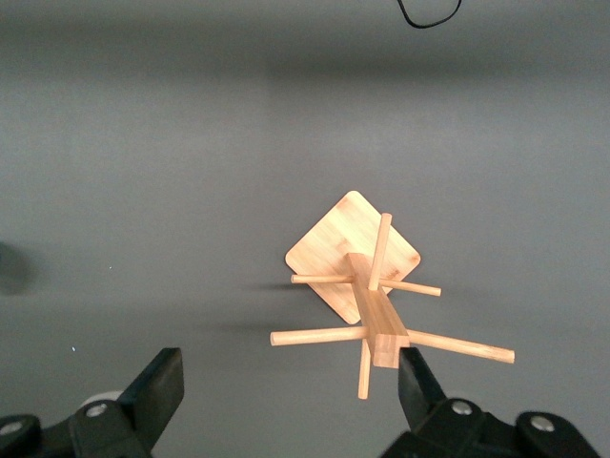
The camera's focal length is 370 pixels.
the point at (x=189, y=249) distance from lens ... 61 centimeters
measured distance the point at (x=189, y=249) to the point at (x=273, y=278) ... 15 centimeters
camera range to the point at (x=328, y=360) ... 62 centimeters
the point at (x=259, y=114) depth from viewpoint ... 58 centimeters
distance camera to the point at (x=273, y=278) ... 61 centimeters
estimated depth of the point at (x=365, y=209) ... 58 centimeters
